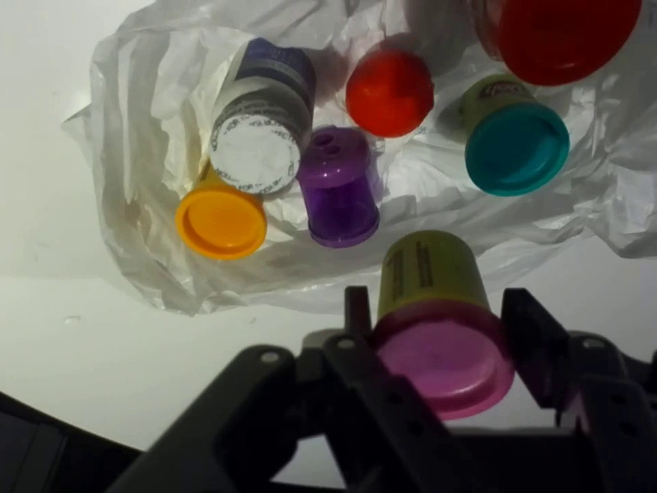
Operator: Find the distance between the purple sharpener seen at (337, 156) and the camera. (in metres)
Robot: 0.274 m
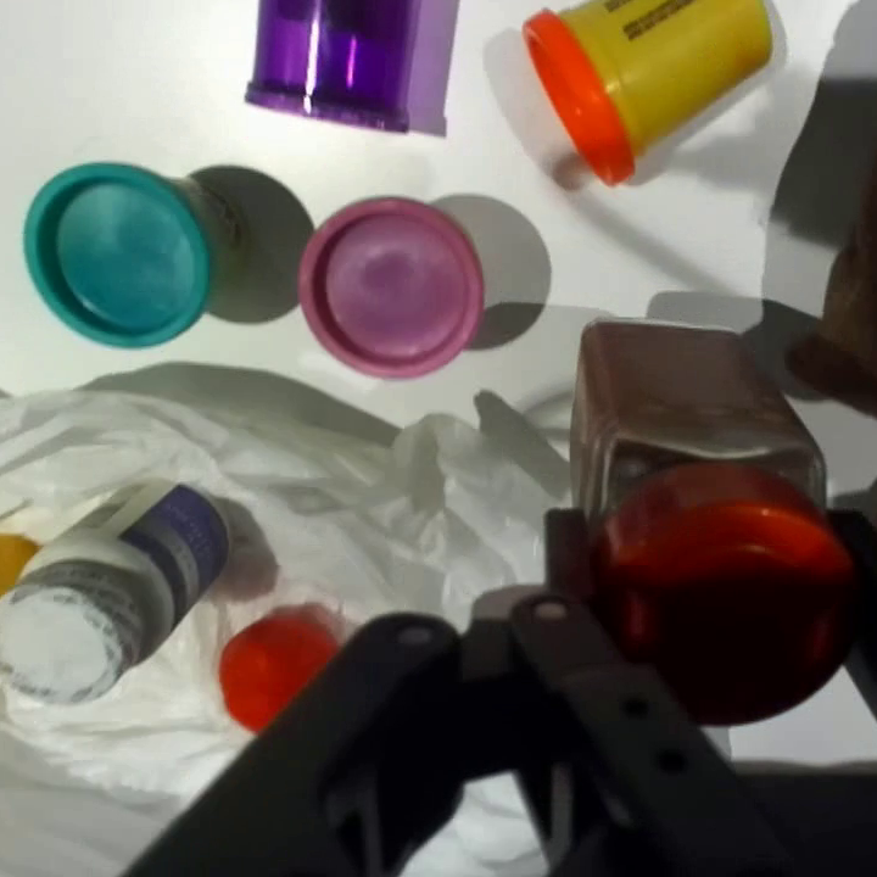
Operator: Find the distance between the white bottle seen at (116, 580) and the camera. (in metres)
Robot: 0.260 m
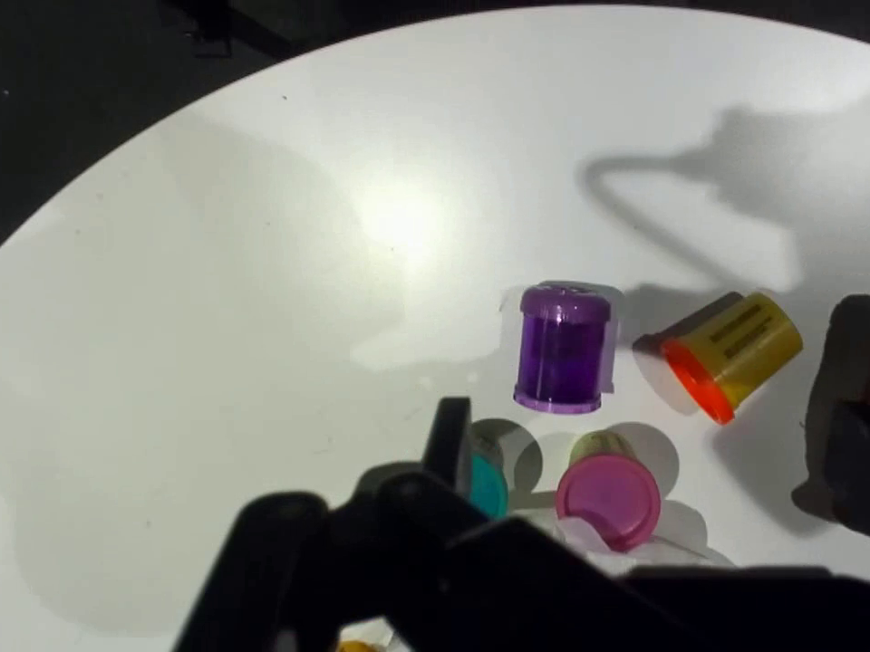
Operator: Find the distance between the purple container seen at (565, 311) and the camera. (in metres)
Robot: 0.323 m
